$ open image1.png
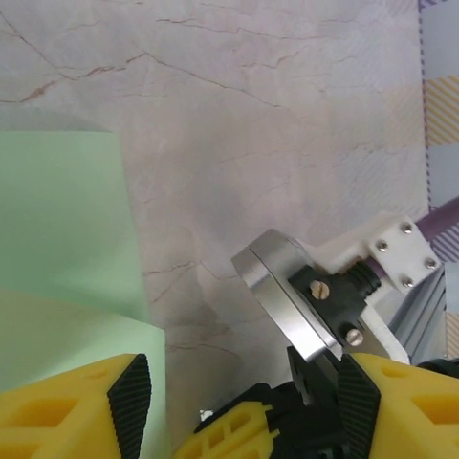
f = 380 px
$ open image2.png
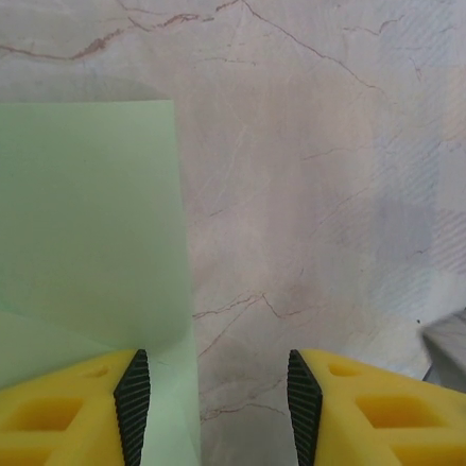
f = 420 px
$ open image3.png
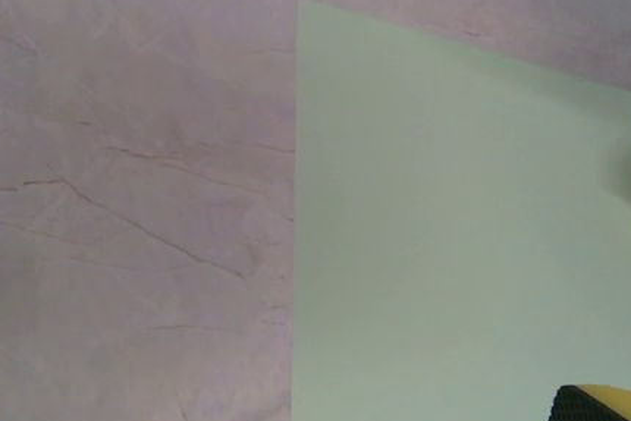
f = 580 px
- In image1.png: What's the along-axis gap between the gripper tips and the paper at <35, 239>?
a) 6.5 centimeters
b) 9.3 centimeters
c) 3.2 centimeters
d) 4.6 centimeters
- c
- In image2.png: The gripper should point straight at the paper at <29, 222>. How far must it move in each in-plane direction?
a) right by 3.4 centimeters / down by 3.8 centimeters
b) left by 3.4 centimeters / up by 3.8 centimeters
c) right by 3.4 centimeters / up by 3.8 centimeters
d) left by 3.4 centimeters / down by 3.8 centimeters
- b
